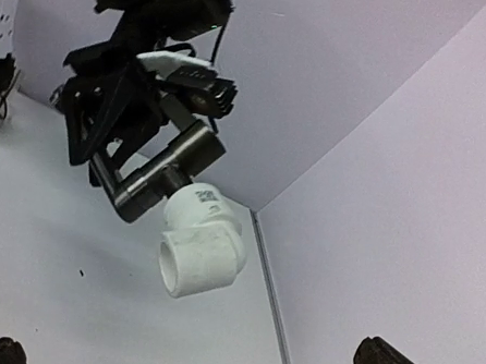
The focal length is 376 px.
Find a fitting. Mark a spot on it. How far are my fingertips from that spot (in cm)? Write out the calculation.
Where the fingertips would meet: pixel (208, 363), depth ≈ 9.4 cm
Fitting: pixel (203, 245), depth ≈ 18.7 cm
Ahead = object depth - fingertip depth = 18.7 - 9.4 = 9.3 cm
Right of the fingertips ≈ -0.1 cm
Down from the fingertips ≈ -1.6 cm
Total distance = √(ahead² + right² + down²) = √(9.3² + (-0.1)² + (-1.6)²) = 9.4 cm
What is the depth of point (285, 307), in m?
0.862
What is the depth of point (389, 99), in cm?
86.0
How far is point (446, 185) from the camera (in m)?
0.650
